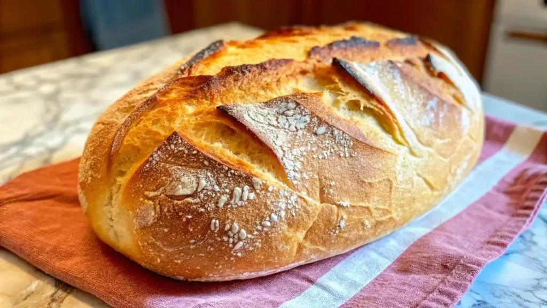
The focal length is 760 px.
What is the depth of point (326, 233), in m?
0.495
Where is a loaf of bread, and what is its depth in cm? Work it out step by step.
Pixel: (278, 152)
Endpoints: (81, 201), (478, 100)
Apparent span = sqrt((478 - 81)^2 + (201 - 100)^2) = 410 px
Physical span: about 27.0 cm
Distance = focal length * physical span / apparent span = 760 * 27.0 / 410 = 50.0 cm
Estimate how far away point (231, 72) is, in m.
0.526
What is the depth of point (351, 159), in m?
0.505
